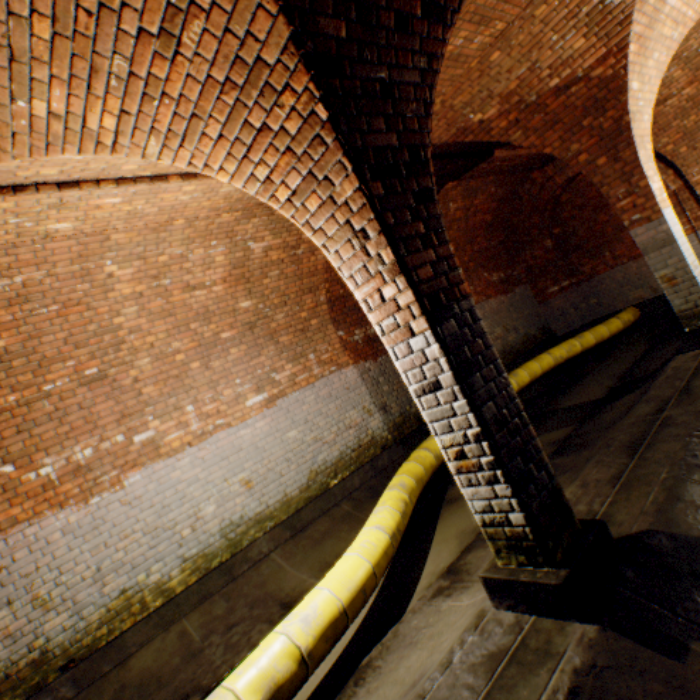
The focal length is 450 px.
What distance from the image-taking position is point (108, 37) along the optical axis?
2.46 metres

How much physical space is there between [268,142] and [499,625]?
3250 millimetres

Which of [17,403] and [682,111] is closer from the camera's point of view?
[17,403]

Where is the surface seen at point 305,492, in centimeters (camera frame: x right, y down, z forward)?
(-67, 221, 730)

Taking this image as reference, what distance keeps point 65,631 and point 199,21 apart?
20.1ft

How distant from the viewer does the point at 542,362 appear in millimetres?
9698

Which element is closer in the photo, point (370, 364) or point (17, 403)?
point (17, 403)

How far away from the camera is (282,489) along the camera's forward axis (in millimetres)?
7125

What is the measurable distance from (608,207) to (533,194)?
1.87 meters

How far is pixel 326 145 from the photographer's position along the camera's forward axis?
2.54 metres

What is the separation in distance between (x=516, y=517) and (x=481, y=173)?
8039mm

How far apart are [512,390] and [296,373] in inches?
207

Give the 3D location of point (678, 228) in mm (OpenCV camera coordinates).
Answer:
(4501, -1662, 5794)

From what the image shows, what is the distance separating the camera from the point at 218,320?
22.9 ft

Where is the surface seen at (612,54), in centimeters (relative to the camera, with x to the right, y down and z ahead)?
(308, -346, 490)

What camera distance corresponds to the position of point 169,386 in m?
6.59

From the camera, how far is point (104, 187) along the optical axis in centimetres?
426

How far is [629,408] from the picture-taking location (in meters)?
5.42

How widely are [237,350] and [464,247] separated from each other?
6338 millimetres

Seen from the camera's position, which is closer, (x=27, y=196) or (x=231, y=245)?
(x=27, y=196)

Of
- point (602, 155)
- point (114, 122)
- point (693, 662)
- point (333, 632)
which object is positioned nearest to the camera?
point (693, 662)

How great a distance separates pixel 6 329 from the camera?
5.23 meters

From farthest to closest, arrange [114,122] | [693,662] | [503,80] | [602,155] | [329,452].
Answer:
[329,452] → [602,155] → [503,80] → [114,122] → [693,662]
